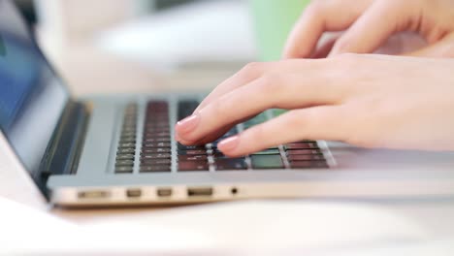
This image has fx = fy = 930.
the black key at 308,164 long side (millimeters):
20
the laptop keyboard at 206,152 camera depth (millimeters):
529
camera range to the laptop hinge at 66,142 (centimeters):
56.3
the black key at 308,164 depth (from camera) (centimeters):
50.8
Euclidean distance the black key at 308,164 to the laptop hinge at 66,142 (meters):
0.152
